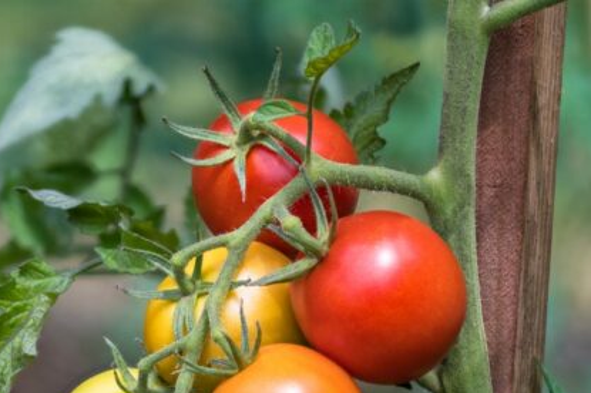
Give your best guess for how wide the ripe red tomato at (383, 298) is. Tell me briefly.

It's about 5.7 cm across.

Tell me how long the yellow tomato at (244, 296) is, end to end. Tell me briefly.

Roughly 5.9 cm at its longest.

